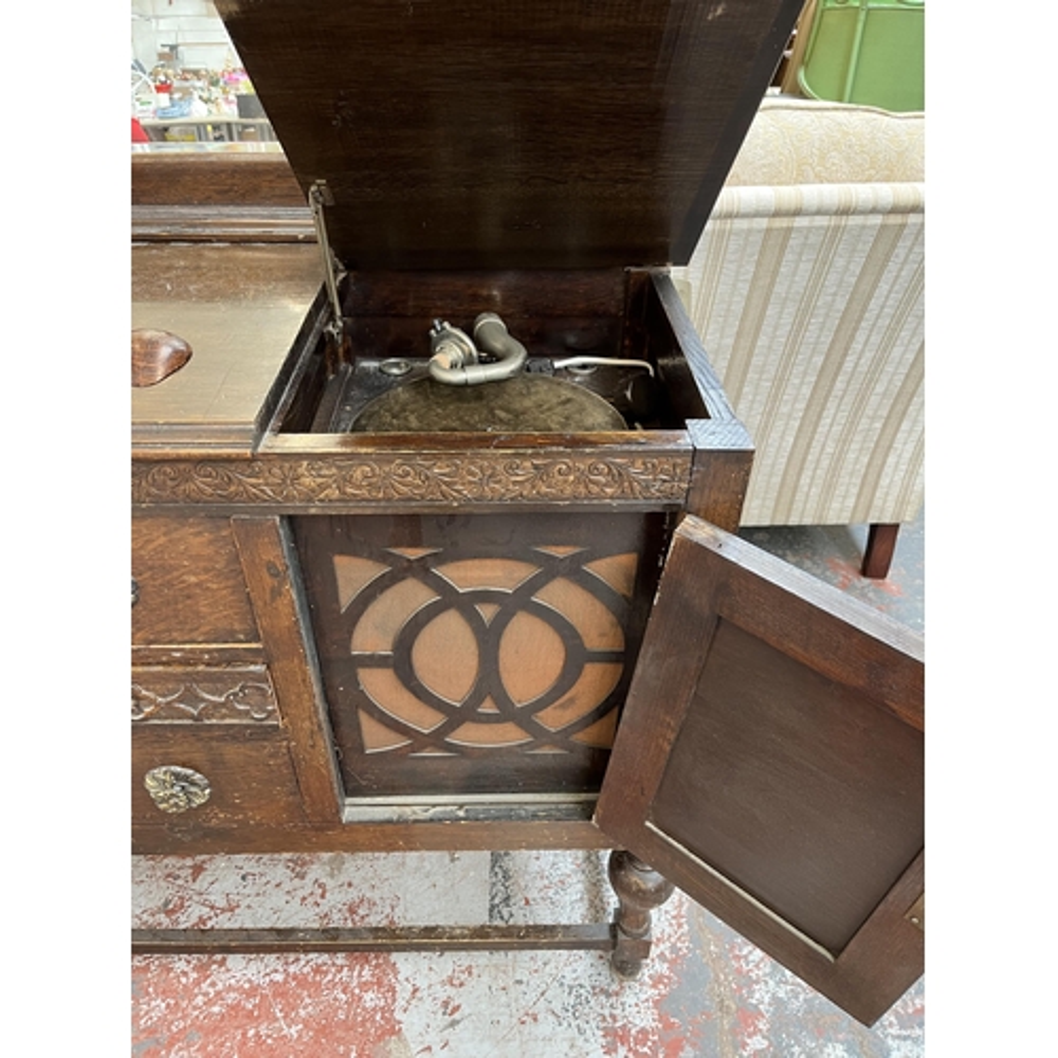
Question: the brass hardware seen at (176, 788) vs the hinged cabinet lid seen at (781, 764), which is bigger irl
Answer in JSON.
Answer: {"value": "hinged cabinet lid"}

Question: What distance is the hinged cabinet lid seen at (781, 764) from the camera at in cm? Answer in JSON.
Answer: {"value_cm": 80.3}

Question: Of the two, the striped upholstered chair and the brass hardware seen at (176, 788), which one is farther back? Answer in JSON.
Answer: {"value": "striped upholstered chair"}

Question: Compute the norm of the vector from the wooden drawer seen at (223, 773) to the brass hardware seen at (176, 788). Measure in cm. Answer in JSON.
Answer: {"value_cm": 5.0}

